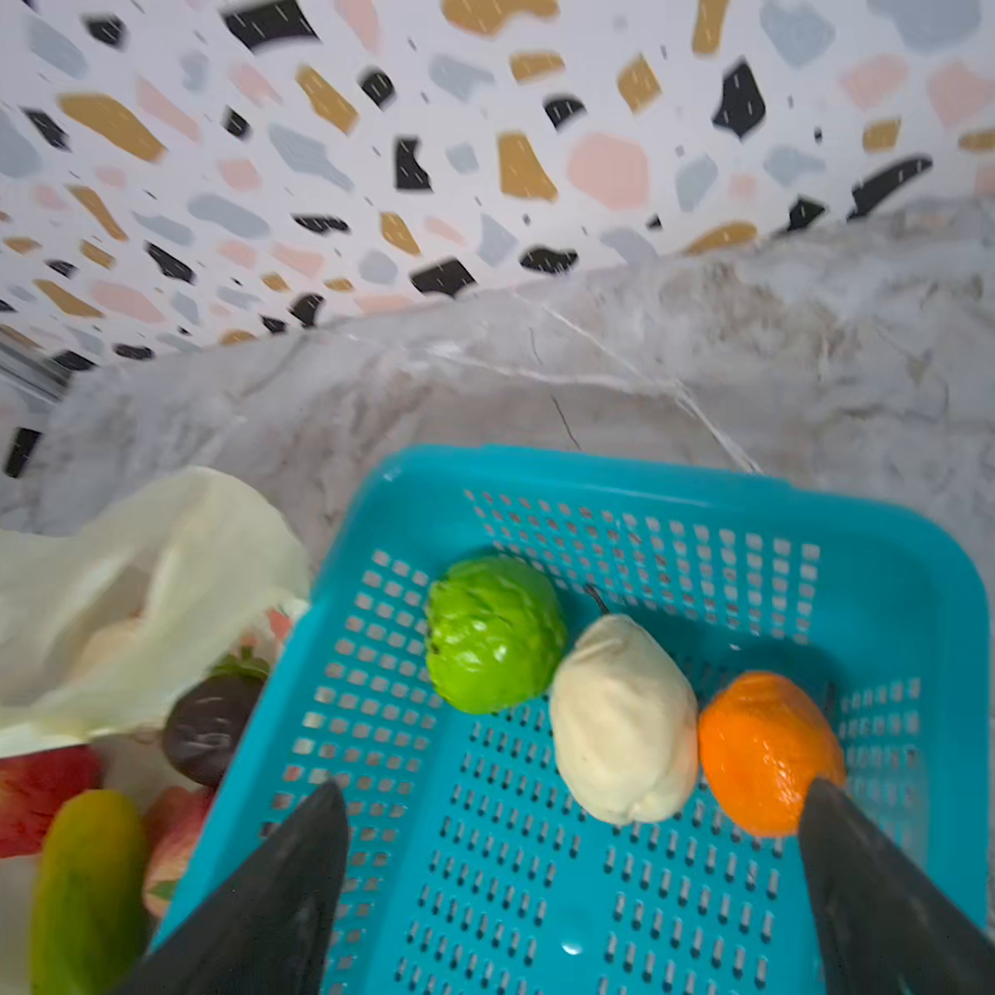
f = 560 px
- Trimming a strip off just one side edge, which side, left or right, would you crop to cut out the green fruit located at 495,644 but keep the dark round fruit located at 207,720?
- Right.
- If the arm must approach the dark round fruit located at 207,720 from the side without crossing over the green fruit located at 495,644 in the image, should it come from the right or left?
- Left.
